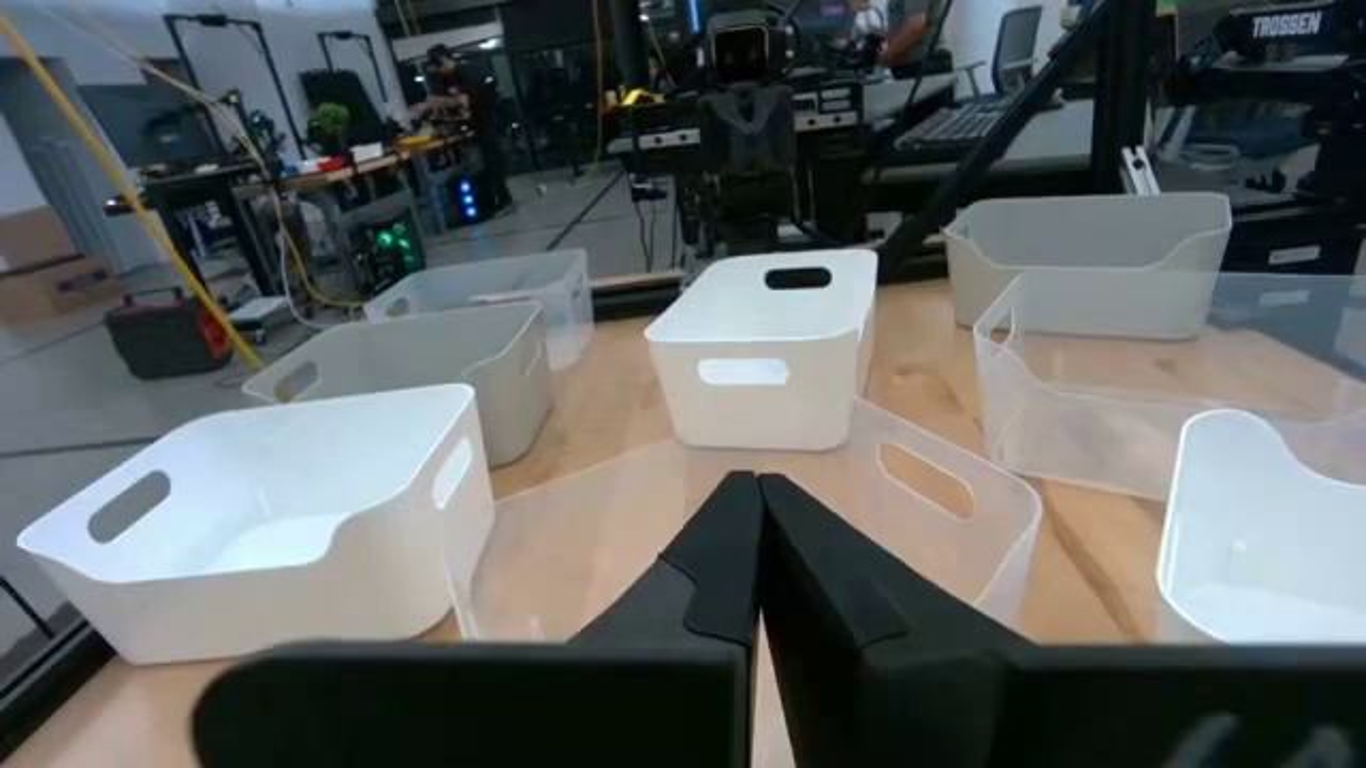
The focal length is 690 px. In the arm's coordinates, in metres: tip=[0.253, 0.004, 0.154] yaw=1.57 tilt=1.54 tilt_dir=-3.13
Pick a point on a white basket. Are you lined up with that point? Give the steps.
White basket: at (252, 540)
Spot straight below the gripper: below the picture
Gap right in the picture ≈ -0.319 m
Gap up in the picture ≈ 0.278 m
Picture right, in the arm's axes = (cos(yaw), sin(yaw)) = (cos(1.57), sin(1.57)) = (0.001, 1.000)
Picture up, in the arm's axes = (-sin(yaw), cos(yaw)) = (-1.000, 0.001)
Move = gap right * picture right + gap up * picture up = -0.319 * (0.001, 1.000) + 0.278 * (-1.000, 0.001) = (-0.278, -0.319) m
Target = tip + move = (0.253, 0.004) + (-0.278, -0.319) = (-0.025, -0.315) m
Distance to move = sqrt((-0.278)^2 + (-0.319)^2) = 0.423 m
Lined up (within 0.02 m)? 0.423 >= 0.02, so no
